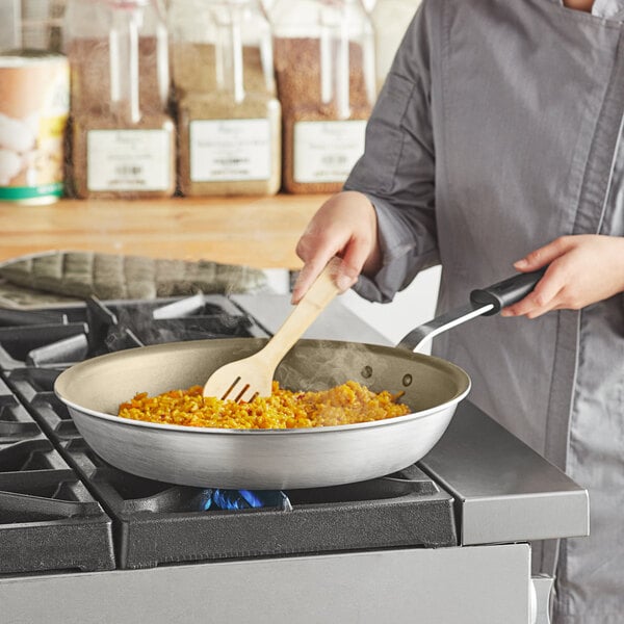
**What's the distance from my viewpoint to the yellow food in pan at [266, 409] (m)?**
1.620 m

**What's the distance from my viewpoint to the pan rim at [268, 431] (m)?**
1.458 m

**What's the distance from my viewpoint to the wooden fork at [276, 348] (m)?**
1.741 m

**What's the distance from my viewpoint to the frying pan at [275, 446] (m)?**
1.466 m

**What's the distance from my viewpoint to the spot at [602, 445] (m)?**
1.938 m

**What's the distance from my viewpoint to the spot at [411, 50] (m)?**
2.150 m

